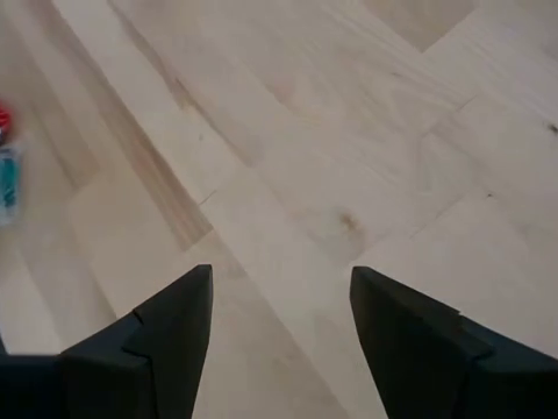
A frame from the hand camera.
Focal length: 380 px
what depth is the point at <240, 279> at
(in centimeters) Roughly 24.7 cm
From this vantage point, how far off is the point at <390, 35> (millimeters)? Roughly 274 mm
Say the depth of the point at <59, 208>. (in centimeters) Roughly 28.9 cm
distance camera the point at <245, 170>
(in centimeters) Roughly 26.7 cm
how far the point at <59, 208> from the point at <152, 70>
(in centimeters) Roughly 13.8 cm
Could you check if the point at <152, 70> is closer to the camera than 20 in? Yep
